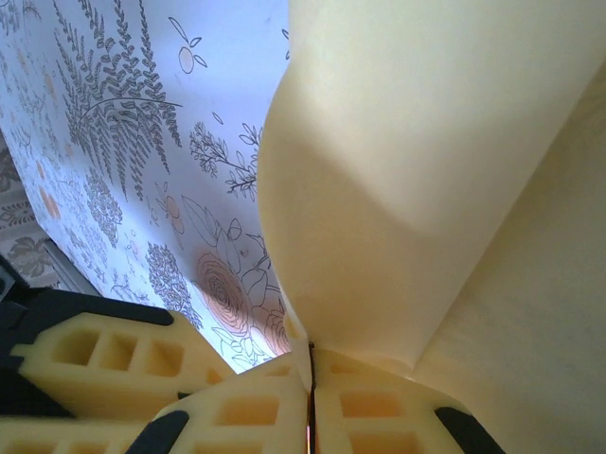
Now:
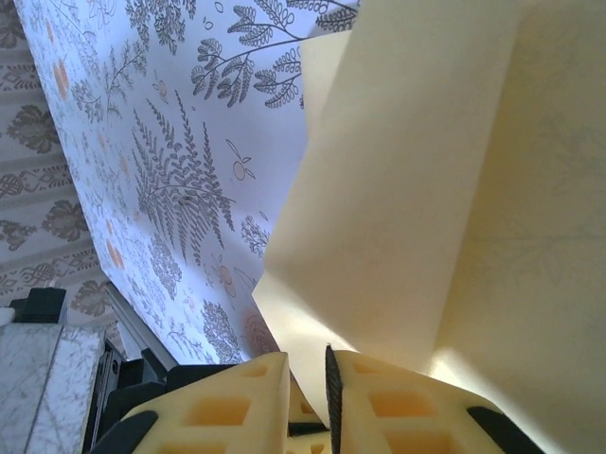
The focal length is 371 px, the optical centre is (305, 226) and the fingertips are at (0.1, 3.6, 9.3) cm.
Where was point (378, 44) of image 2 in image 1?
out of view
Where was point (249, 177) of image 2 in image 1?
[199, 66]
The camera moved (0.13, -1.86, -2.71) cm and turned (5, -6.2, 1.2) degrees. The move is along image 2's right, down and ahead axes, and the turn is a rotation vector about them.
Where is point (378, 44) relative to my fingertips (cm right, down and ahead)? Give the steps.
In image 1: out of view, so can't triangulate
Depth ≈ 8.0 cm
Right of the camera = (x - centre x) × depth / focal length = (378 - 305) × 8.0 / 371 = 1.6 cm
Down from the camera = (y - centre y) × depth / focal length = (44 - 226) × 8.0 / 371 = -3.9 cm
Offset = (right, down, depth) - fingertips = (1.6, -3.9, 8.0) - (0.1, 3.6, 9.3) = (1.5, -7.5, -1.3) cm
Would closing now pinch that exact spot? no
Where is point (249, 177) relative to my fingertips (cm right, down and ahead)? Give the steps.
In image 1: (199, 66)
Lens distortion: small
With the camera's turn undone = (199, 66) rotated by (-5, 6.2, -1.2) degrees = (241, 108)
Shift in y = 108 - 177 = -69 px
Pixels from centre = 108 - 226 = -118 px
Depth = (focal length × move down - pixels from centre × move ahead) / shift = (371 × (-1.86) - (-118) × (-2.71)) / (-69) = (-690.06 - 319.78) / (-69) = -1009.84 / (-69) = 14.6 cm
Right of the camera = (x - centre x) × depth / focal length = (249 - 305) × 14.6 / 371 = -2.2 cm
Down from the camera = (y - centre y) × depth / focal length = (177 - 226) × 14.6 / 371 = -1.9 cm
Offset = (right, down, depth) - fingertips = (-2.2, -1.9, 14.6) - (0.1, 3.6, 9.3) = (-2.3, -5.5, 5.3) cm
Would closing now pinch that exact spot? no
